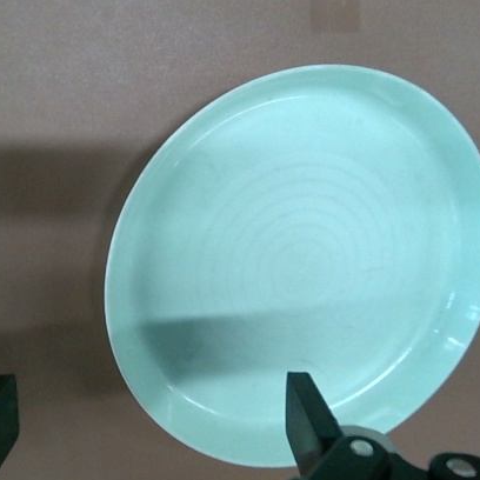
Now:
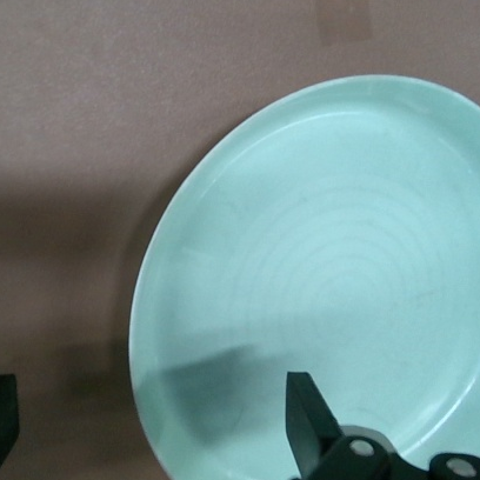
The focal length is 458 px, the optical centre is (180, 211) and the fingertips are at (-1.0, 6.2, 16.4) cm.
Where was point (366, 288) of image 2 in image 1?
[323, 257]
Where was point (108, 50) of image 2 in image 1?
[118, 14]
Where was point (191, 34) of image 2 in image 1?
[193, 9]
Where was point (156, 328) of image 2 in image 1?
[131, 275]
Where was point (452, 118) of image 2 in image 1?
[421, 115]
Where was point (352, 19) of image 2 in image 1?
[343, 12]
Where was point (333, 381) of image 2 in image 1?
[284, 336]
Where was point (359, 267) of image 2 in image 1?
[319, 237]
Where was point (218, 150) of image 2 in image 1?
[202, 115]
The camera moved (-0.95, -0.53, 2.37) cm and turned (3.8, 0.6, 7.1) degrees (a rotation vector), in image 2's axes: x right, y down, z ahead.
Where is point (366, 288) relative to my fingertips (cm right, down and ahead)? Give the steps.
Same point in image 1: (323, 257)
Lens distortion: small
Without the rotation = (323, 257) rotated by (-3.8, -0.6, -7.1) degrees = (325, 270)
Parallax in x = 325 - 366 = -41 px
Pixels from centre = 325 - 180 = 145 px
Depth = (focal length × move right - pixels from centre × move ahead) / parallax = (458 × (-0.95) - 145 × 2.37) / (-41) = (-435.1 - 343.65) / (-41) = -778.75 / (-41) = 19.0 cm
Right of the camera = (x - centre x) × depth / focal length = (366 - 180) × 19.0 / 458 = 7.7 cm
Down from the camera = (y - centre y) × depth / focal length = (288 - 211) × 19.0 / 458 = 3.2 cm
From the fingertips = (right, down, depth) - fingertips = (7.7, 3.2, 19.0) - (-1.0, 6.2, 16.4) = (8.7, -3.0, 2.6) cm
Would closing now pinch that exact spot? no
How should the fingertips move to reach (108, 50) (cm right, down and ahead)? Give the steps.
Same point in image 1: (118, 14)
Lens distortion: small
Without the rotation = (118, 14) rotated by (-3.8, -0.6, -7.1) degrees = (93, 58)
Parallax in x = 93 - 108 = -15 px
Pixels from centre = 93 - 180 = -87 px
Depth = (focal length × move right - pixels from centre × move ahead) / parallax = (458 × (-0.95) - (-87) × 2.37) / (-15) = (-435.1 - (-206.19)) / (-15) = -228.91 / (-15) = 15.3 cm
Right of the camera = (x - centre x) × depth / focal length = (108 - 180) × 15.3 / 458 = -2.4 cm
Down from the camera = (y - centre y) × depth / focal length = (50 - 211) × 15.3 / 458 = -5.4 cm
From the fingertips = (right, down, depth) - fingertips = (-2.4, -5.4, 15.3) - (-1.0, 6.2, 16.4) = (-1.4, -11.6, -1.1) cm
Would closing now pinch that exact spot? no
